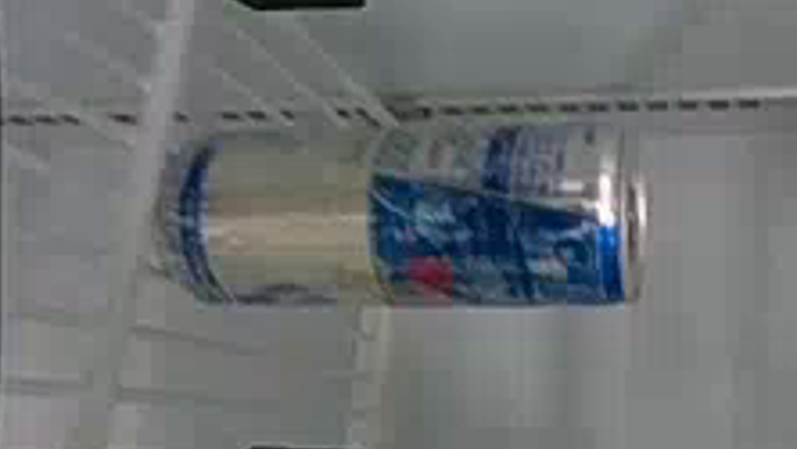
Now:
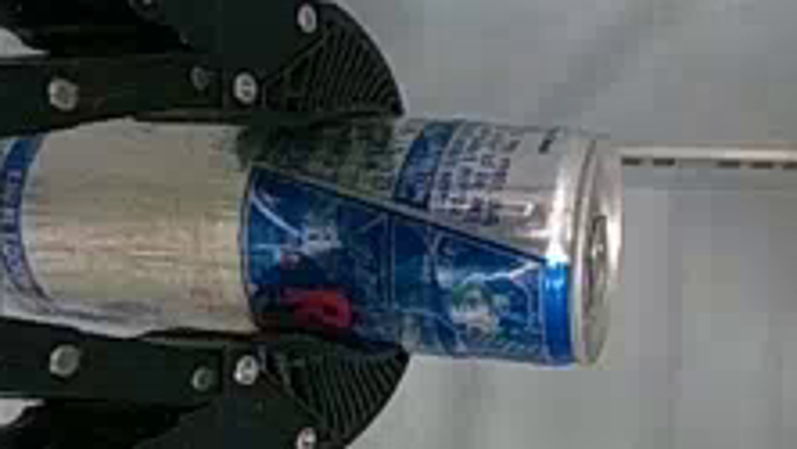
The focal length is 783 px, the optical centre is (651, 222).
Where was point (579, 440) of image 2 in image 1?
[678, 367]
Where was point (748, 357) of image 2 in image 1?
out of view
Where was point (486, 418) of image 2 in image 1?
[590, 350]
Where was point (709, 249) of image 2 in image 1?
[791, 186]
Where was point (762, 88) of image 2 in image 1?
out of view
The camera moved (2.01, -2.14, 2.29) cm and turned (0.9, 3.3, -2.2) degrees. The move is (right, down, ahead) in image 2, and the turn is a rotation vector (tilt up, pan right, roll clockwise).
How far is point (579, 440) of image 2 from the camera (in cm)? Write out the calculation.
Same point in image 1: (678, 367)
Lens distortion: small
Corrected for the turn = (678, 367) rotated by (-0.9, -3.3, 2.2) degrees = (627, 380)
Parallax in y = 380 - 440 = -60 px
Pixels from centre = 380 - 222 = 158 px
Depth = (focal length * move down - pixels from centre * move ahead) / parallax = (783 * (-2.14) - 158 * 2.29) / (-60) = (-1675.62 - 361.82) / (-60) = -2037.44 / (-60) = 34.0 cm
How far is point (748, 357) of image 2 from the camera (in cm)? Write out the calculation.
Same point in image 1: out of view, so can't triangulate
Estimated depth: about 34.3 cm
